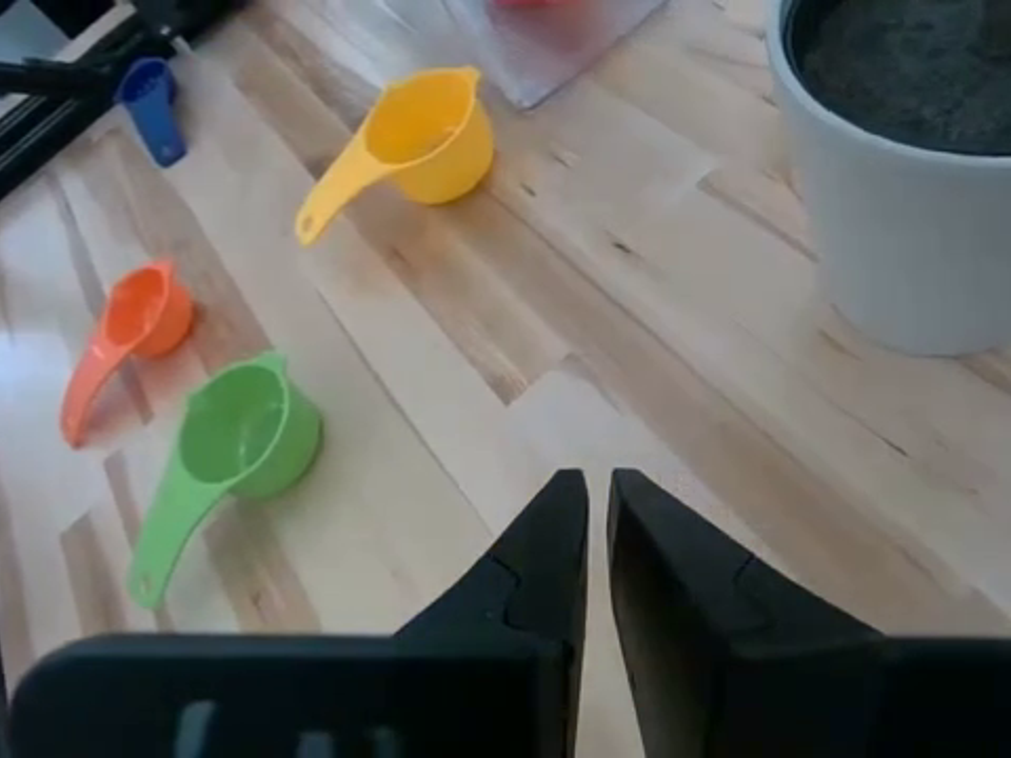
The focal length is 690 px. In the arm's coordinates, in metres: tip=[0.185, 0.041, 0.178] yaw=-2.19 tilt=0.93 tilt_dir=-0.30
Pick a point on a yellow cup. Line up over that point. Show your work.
Yellow cup: pixel (439, 118)
Spot straight below the gripper: (752, 652)
Offset right in the picture: about -0.143 m
Offset up in the picture: about 0.319 m
Picture right, in the arm's axes = (cos(yaw), sin(yaw)) = (cos(-2.19), sin(-2.19)) = (-0.580, -0.814)
Picture up, in the arm's axes = (-sin(yaw), cos(yaw)) = (0.814, -0.580)
Move = offset right * picture right + offset up * picture up = -0.143 * (-0.580, -0.814) + 0.319 * (0.814, -0.580) = (0.343, -0.069) m
Goal = tip + move = (0.185, 0.041) + (0.343, -0.069) = (0.528, -0.028) m
Distance to move = sqrt(0.343^2 + (-0.069)^2) = 0.350 m
Lined up already (within 0.02 m)? 0.350 >= 0.02, so no
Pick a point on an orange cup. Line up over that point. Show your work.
Orange cup: pixel (150, 306)
Spot straight below the gripper: (752, 652)
Offset right in the picture: about -0.349 m
Offset up in the picture: about 0.225 m
Picture right, in the arm's axes = (cos(yaw), sin(yaw)) = (cos(-2.19), sin(-2.19)) = (-0.580, -0.814)
Picture up, in the arm's axes = (-sin(yaw), cos(yaw)) = (0.814, -0.580)
Move = offset right * picture right + offset up * picture up = -0.349 * (-0.580, -0.814) + 0.225 * (0.814, -0.580) = (0.386, 0.154) m
Goal = tip + move = (0.185, 0.041) + (0.386, 0.154) = (0.571, 0.195) m
Distance to move = sqrt(0.386^2 + 0.154^2) = 0.416 m
Lined up already (within 0.02 m)? 0.416 >= 0.02, so no
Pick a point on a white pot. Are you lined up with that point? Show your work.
White pot: pixel (959, 238)
Spot straight below the gripper: (752, 652)
Offset right in the picture: about 0.086 m
Offset up in the picture: about 0.101 m
Picture right, in the arm's axes = (cos(yaw), sin(yaw)) = (cos(-2.19), sin(-2.19)) = (-0.580, -0.814)
Picture up, in the arm's axes = (-sin(yaw), cos(yaw)) = (0.814, -0.580)
Move = offset right * picture right + offset up * picture up = 0.086 * (-0.580, -0.814) + 0.101 * (0.814, -0.580) = (0.032, -0.129) m
Goal = tip + move = (0.185, 0.041) + (0.032, -0.129) = (0.217, -0.088) m
Distance to move = sqrt(0.032^2 + (-0.129)^2) = 0.133 m
Lined up (within 0.02 m)? 0.133 >= 0.02, so no
